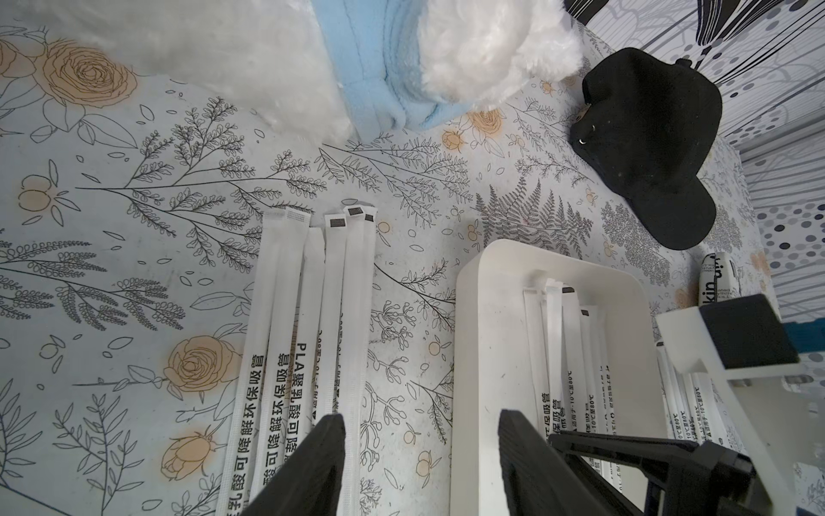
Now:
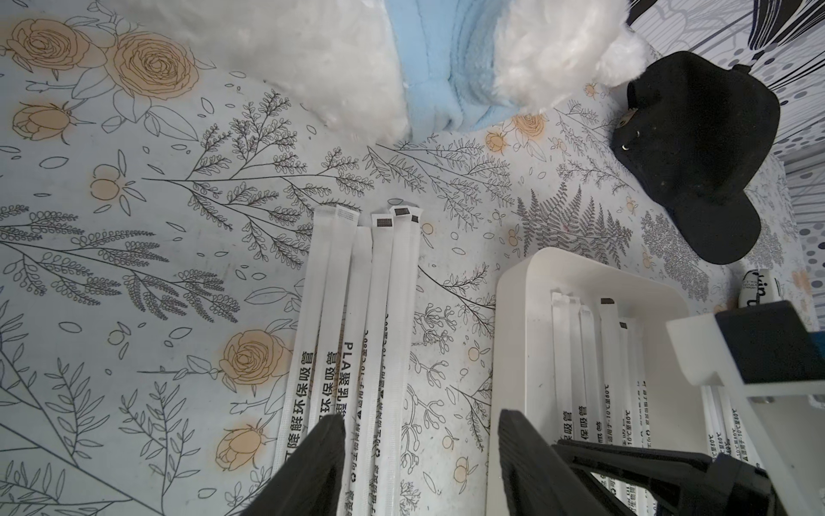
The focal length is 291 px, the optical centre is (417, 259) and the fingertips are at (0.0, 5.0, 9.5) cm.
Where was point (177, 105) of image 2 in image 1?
[114, 113]
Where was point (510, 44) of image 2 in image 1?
[432, 41]
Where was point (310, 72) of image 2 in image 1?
[235, 73]
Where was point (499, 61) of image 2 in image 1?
[424, 58]
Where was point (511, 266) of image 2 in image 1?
[469, 260]
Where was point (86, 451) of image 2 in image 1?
[16, 469]
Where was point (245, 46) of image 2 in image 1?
[156, 49]
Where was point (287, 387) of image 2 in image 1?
[237, 391]
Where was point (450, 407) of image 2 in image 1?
[411, 402]
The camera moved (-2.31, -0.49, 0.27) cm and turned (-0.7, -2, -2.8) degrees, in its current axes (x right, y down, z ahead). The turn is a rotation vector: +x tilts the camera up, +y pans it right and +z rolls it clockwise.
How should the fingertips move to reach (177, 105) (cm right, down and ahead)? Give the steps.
Match in image 1: (114, 113)
Lens distortion: small
Corrected for the turn = (114, 113) rotated by (0.7, 2, 2.8) degrees = (140, 100)
Shift in x = 140 − 177 = -37 px
Pixels from centre = 140 − 417 = -277 px
Depth = (focal length × move right − pixels from centre × move ahead) / shift = (291 × (-2.31) − (-277) × 0.27) / (-37) = (-672.21 − (-74.79)) / (-37) = -597.42 / (-37) = 16.1 cm
Right of the camera ≈ -13.3 cm
Down from the camera ≈ -8.0 cm
From the fingertips = (right, down, depth) − fingertips = (-13.3, -8.0, 16.1) − (0.0, 5.0, 9.5) = (-13.3, -13.0, 6.6) cm
If I closed now, would that point be between the fingertips? no
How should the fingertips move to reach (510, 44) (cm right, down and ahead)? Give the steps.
Match in image 1: (432, 41)
Lens distortion: small
Corrected for the turn = (432, 41) rotated by (0.7, 2, 2.8) degrees = (453, 36)
Shift in x = 453 − 510 = -57 px
Pixels from centre = 453 − 417 = 36 px
Depth = (focal length × move right − pixels from centre × move ahead) / shift = (291 × (-2.31) − 36 × 0.27) / (-57) = (-672.21 − 9.72) / (-57) = -681.93 / (-57) = 12.0 cm
Right of the camera ≈ 3.9 cm
Down from the camera ≈ -8.3 cm
From the fingertips = (right, down, depth) − fingertips = (3.9, -8.3, 12.0) − (0.0, 5.0, 9.5) = (3.9, -13.3, 2.5) cm
If I closed now, would that point be between the fingertips? no
